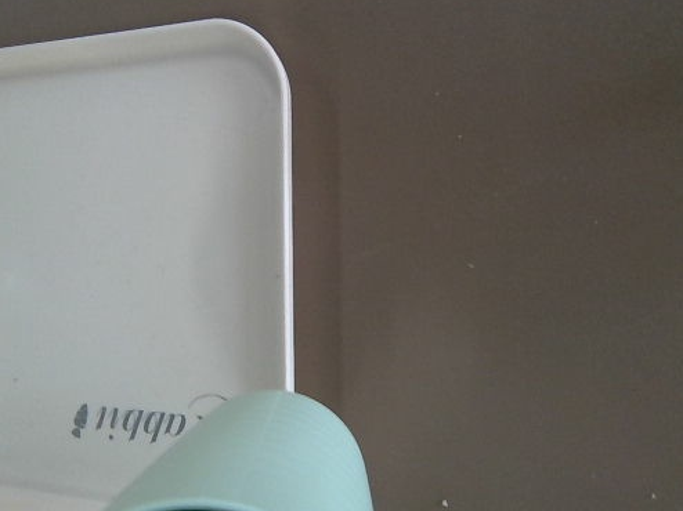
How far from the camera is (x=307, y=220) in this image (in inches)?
10.36

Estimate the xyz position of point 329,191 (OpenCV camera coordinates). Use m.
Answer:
(-0.005, -0.026, 0.260)

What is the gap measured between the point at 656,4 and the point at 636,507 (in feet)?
0.574

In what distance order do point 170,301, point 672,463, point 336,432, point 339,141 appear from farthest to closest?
point 170,301 → point 339,141 → point 672,463 → point 336,432

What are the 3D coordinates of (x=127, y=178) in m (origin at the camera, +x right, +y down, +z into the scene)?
(-0.098, -0.035, 0.288)

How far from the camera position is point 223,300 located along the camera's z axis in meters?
0.275

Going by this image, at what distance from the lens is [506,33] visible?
23.7 centimetres

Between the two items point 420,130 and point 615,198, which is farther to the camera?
point 420,130

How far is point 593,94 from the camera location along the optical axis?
22.8 centimetres

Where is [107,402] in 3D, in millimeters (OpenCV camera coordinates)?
(-109, 68, 295)

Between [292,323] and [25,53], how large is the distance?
0.183 m

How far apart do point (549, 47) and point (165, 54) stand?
0.161 m

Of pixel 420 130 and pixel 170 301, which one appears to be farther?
pixel 170 301

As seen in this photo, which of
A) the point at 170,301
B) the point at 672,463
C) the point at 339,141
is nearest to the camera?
the point at 672,463

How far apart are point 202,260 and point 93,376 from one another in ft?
0.264

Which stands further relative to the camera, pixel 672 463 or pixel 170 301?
pixel 170 301

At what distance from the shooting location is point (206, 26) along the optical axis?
0.265 m

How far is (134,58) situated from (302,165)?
0.312 feet

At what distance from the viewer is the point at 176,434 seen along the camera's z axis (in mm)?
284

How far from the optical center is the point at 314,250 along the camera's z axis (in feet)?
0.862

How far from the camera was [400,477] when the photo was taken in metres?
0.254

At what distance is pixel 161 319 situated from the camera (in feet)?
0.935

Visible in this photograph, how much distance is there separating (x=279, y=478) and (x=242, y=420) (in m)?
0.032
